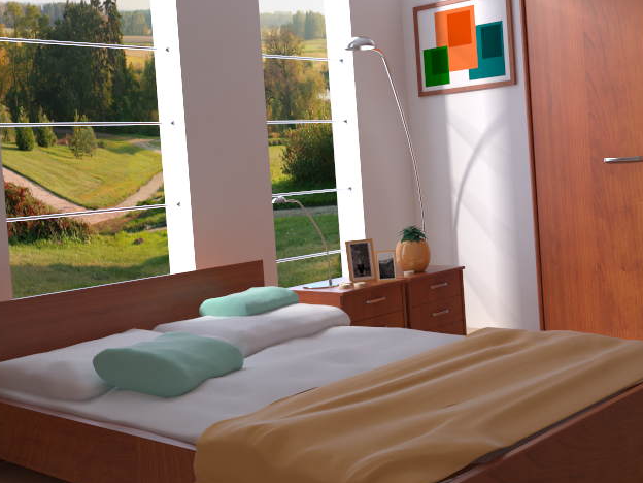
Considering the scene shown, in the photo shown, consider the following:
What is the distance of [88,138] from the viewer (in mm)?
6073

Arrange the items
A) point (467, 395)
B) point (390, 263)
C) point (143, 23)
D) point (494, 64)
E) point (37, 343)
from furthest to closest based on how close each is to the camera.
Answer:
point (143, 23) → point (494, 64) → point (390, 263) → point (37, 343) → point (467, 395)

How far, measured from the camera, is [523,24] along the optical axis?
167 inches

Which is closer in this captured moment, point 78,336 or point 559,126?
point 78,336

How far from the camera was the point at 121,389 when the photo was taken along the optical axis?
2812 mm

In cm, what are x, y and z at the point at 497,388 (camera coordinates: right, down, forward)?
(48, 40, 250)

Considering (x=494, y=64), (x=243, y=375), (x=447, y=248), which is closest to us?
(x=243, y=375)

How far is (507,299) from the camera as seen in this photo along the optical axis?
5.00 m

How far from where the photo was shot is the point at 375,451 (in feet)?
6.69

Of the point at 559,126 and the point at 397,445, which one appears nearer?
the point at 397,445

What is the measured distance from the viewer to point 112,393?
2.79 m

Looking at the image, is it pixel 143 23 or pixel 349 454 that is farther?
pixel 143 23

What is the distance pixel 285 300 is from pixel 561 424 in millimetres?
1686

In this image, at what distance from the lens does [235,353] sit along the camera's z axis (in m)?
3.03

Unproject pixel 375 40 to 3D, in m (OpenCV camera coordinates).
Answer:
(0.31, -1.13, 5.11)

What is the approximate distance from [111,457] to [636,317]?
247 centimetres

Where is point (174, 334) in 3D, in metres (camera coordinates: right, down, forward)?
(-0.49, 0.31, 3.07)

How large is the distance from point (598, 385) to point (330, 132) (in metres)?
4.70

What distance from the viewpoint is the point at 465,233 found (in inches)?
203

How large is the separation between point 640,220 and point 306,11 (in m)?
3.66

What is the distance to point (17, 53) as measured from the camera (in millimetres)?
5763

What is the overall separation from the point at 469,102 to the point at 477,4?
53 cm

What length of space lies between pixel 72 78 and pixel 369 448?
457cm
